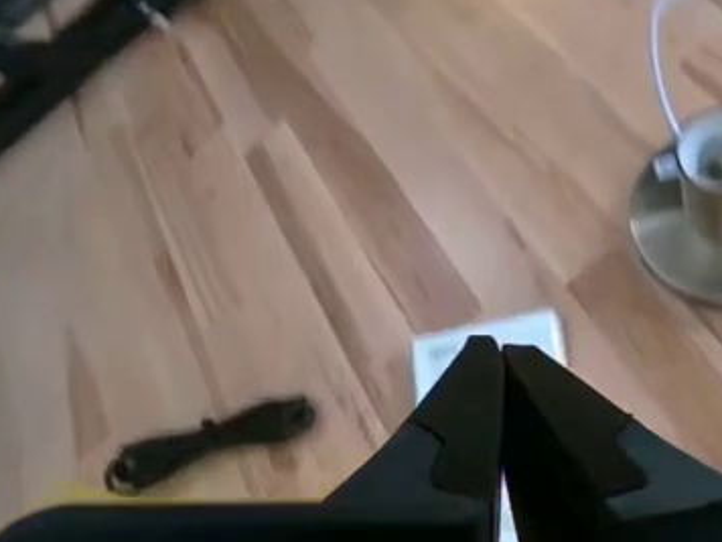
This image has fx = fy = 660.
Could you estimate how far the spot at (688,25) is from the camera in cm?
37.6cm
Which is closer to where the photo was taken from, the spot at (59,5) or the spot at (710,177)?
the spot at (710,177)
What distance is the spot at (305,208) from the camera at in cm?
48.5cm
What is the distance between the camera and the spot at (201,181) in cm?
55.2cm
